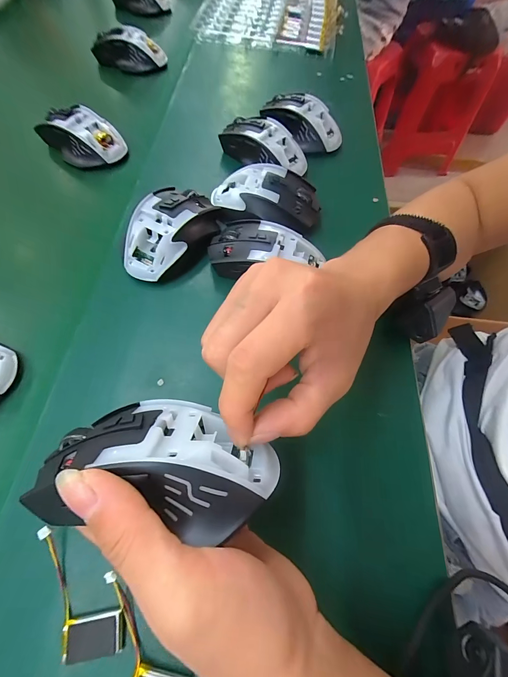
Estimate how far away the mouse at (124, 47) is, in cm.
47.6
